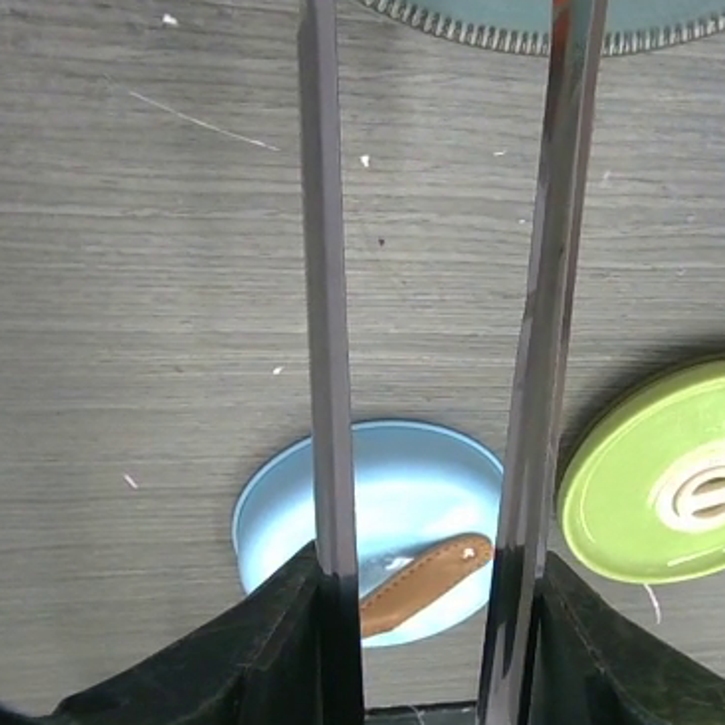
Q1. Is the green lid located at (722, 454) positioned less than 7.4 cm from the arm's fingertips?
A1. nope

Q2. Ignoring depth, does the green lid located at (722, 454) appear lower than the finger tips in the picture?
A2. nope

